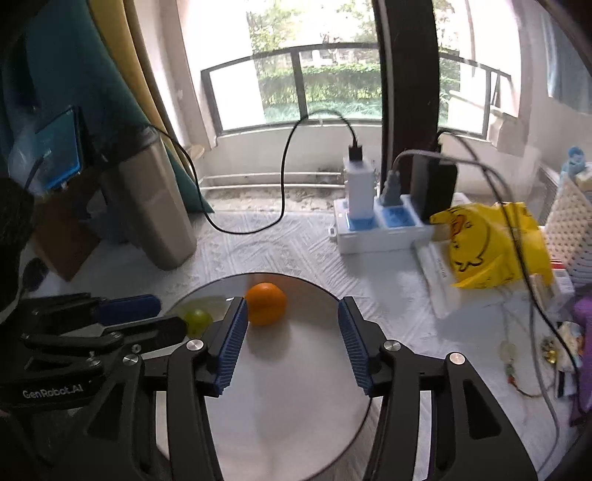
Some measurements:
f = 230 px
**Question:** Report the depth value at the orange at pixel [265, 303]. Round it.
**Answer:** It's 0.17 m away.

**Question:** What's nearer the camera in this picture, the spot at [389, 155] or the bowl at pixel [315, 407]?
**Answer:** Going with the bowl at pixel [315, 407].

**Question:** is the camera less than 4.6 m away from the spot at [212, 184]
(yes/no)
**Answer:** Yes

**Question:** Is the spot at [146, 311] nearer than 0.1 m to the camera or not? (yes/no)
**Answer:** No

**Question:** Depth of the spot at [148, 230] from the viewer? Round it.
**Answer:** About 0.22 m.

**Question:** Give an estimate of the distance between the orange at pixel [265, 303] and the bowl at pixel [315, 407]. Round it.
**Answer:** Approximately 0.09 m.

